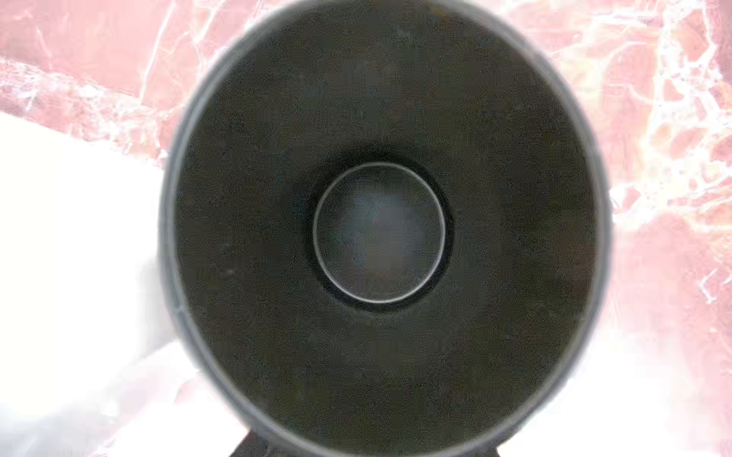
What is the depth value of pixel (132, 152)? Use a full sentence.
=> The distance from the camera to pixel (132, 152) is 15 centimeters.
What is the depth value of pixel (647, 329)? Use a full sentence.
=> The distance from the camera to pixel (647, 329) is 13 centimeters.
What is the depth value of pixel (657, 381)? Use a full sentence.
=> The distance from the camera to pixel (657, 381) is 13 centimeters.
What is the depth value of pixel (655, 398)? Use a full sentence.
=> The distance from the camera to pixel (655, 398) is 13 centimeters.
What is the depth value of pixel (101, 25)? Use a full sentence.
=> The distance from the camera to pixel (101, 25) is 16 centimeters.
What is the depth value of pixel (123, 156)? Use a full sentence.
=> The distance from the camera to pixel (123, 156) is 15 centimeters.
